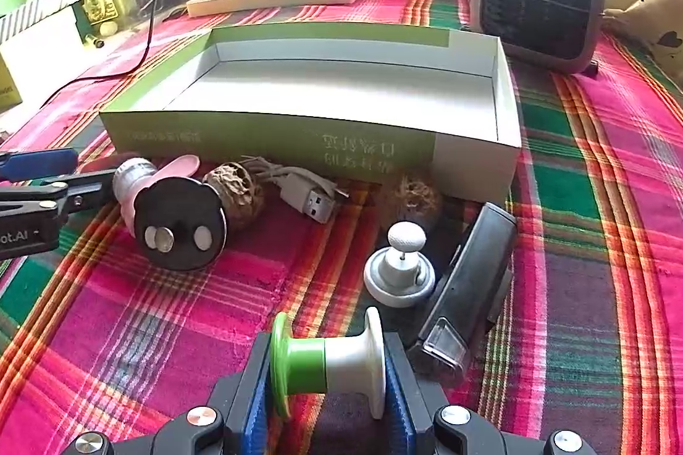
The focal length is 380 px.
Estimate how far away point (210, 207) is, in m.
0.148
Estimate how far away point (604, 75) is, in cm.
26.6
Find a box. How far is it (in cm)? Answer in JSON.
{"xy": [265, 131], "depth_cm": 17.5}
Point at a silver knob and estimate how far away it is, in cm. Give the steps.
Pixel: (399, 267)
Opposite edges: (387, 230), (407, 307)
Size in pixels = √((407 − 387)² + (307 − 230)²) = 80 px
Actual size ≈ 2.8 cm
Depth = focal length × actual size / size in pixels = 380 × 2.8 / 80 = 13.3 cm
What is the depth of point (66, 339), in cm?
14.1
